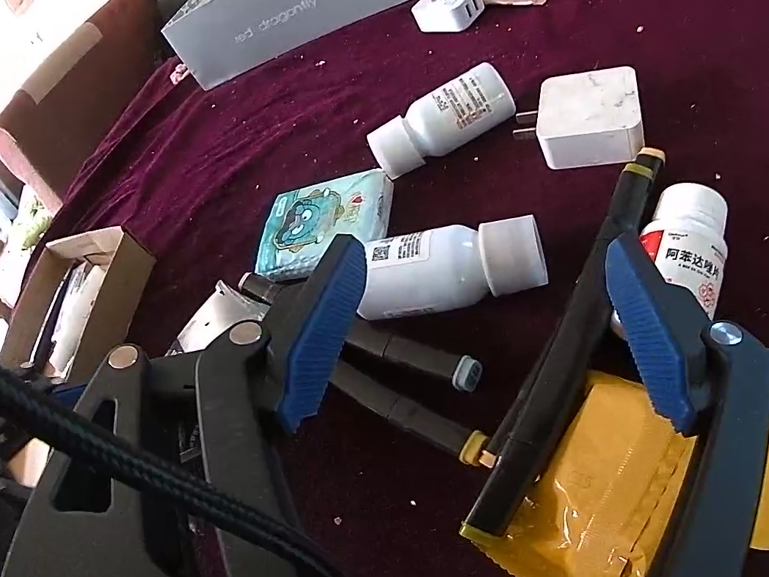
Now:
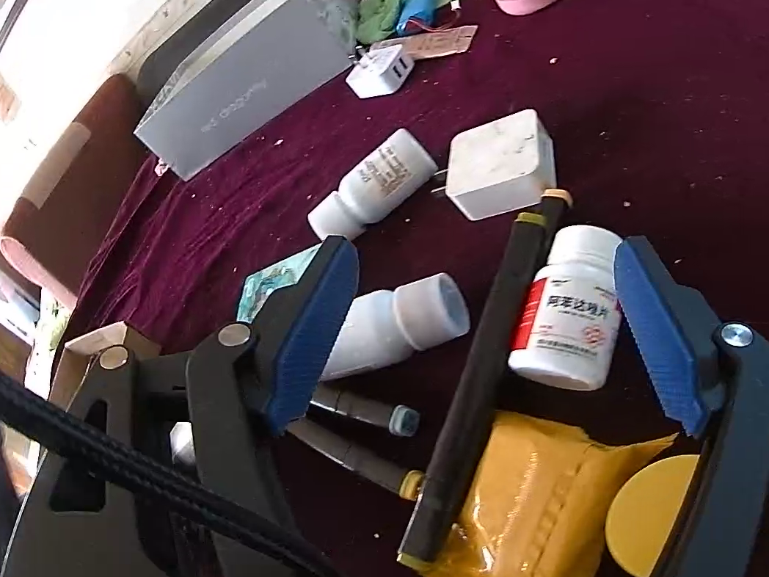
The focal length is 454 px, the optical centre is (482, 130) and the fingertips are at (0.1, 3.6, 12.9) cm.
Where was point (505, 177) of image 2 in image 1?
[603, 127]
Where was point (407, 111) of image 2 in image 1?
[477, 52]
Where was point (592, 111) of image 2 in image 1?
[682, 83]
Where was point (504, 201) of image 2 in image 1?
[593, 153]
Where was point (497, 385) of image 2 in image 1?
[596, 344]
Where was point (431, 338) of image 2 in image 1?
[511, 284]
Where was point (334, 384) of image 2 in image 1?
[385, 324]
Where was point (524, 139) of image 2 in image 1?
[623, 94]
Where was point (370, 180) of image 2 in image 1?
[446, 109]
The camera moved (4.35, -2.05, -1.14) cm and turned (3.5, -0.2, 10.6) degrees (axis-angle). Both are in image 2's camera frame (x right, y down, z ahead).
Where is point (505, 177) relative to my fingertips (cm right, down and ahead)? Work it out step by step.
Match in image 1: (603, 127)
Lens distortion: small
Corrected for the turn = (603, 127) rotated by (-3.5, 0.2, -10.6) degrees = (605, 132)
Shift in x = 605 - 505 = 100 px
Pixels from centre = 605 - 482 = 123 px
Depth = (focal length * move right - pixels from centre * move ahead) / shift = (454 * 4.35 - 123 * (-1.14)) / 100 = (1974.9 - (-140.22)) / 100 = 2115.12 / 100 = 21.2 cm
Right of the camera = (x - centre x) * depth / focal length = (505 - 482) * 21.2 / 454 = 1.1 cm
Down from the camera = (y - centre y) * depth / focal length = (177 - 130) * 21.2 / 454 = 2.2 cm
Offset = (right, down, depth) - fingertips = (1.1, 2.2, 21.2) - (0.1, 3.6, 12.9) = (1.0, -1.4, 8.3) cm
Between the fingers? no
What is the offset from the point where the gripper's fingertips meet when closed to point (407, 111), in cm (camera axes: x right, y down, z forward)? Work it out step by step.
Match in image 1: (477, 52)
Lens distortion: small
Corrected for the turn = (477, 52) rotated by (-3.5, 0.2, -10.6) degrees = (467, 82)
Shift in x = 467 - 407 = 60 px
Pixels from centre = 467 - 482 = -15 px
Depth = (focal length * move right - pixels from centre * move ahead) / shift = (454 * 4.35 - (-15) * (-1.14)) / 60 = (1974.9 - 17.1) / 60 = 1957.8 / 60 = 32.6 cm
Right of the camera = (x - centre x) * depth / focal length = (407 - 482) * 32.6 / 454 = -5.4 cm
Down from the camera = (y - centre y) * depth / focal length = (111 - 130) * 32.6 / 454 = -1.4 cm
Offset = (right, down, depth) - fingertips = (-5.4, -1.4, 32.6) - (0.1, 3.6, 12.9) = (-5.5, -5.0, 19.7) cm
Between the fingers? no
